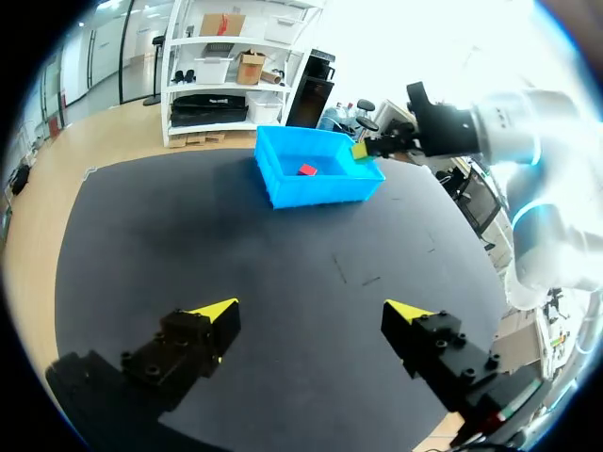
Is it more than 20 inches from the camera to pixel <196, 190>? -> No
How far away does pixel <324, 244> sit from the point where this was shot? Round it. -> 32 centimeters
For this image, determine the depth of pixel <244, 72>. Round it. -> 107 centimeters
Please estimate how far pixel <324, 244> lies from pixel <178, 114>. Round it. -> 172 centimeters
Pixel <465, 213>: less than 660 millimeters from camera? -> No
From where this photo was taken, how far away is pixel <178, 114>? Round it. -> 117 centimeters
